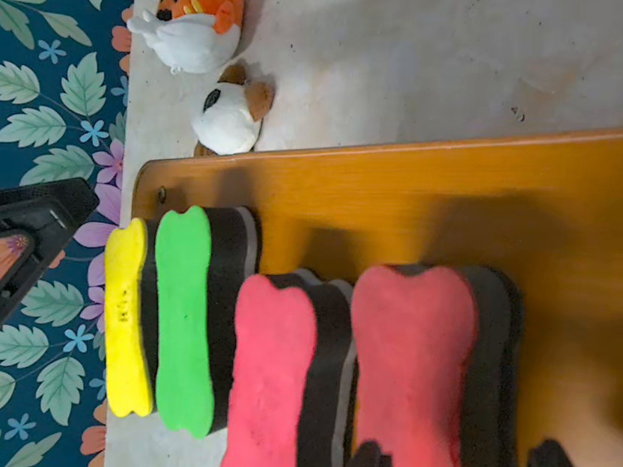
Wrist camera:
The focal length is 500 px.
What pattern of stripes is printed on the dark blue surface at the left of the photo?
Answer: The dark blue surface is not striped; it bears a pattern of leaves and flowers.
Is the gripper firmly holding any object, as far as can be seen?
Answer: No firm grasp is visible; the dark gripper tips only appear at the bottom edge, on either side of the rightmost bone-shaped item.
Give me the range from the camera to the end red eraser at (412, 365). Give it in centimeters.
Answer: 11.0 centimeters
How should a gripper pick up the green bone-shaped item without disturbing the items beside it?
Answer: It should grasp the item gently by its exposed narrow ends and lift it straight away from its neighbours.
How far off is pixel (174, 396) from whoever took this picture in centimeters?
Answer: 20.1 centimeters
